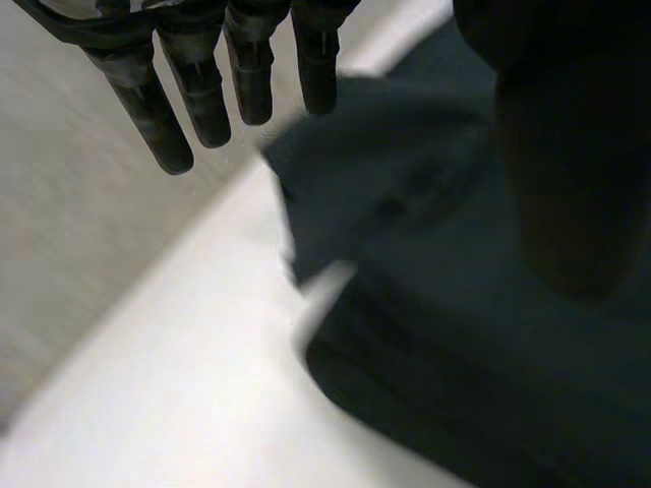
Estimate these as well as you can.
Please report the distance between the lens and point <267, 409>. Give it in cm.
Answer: 29.8 cm
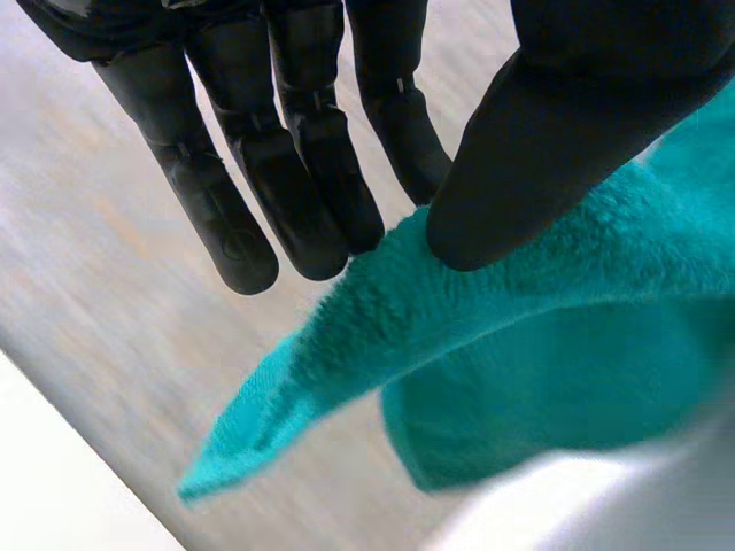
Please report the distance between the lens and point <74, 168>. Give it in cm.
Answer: 61.4 cm
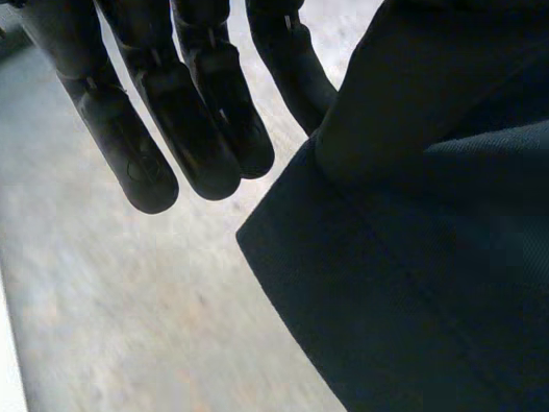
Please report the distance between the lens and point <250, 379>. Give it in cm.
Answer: 53.2 cm
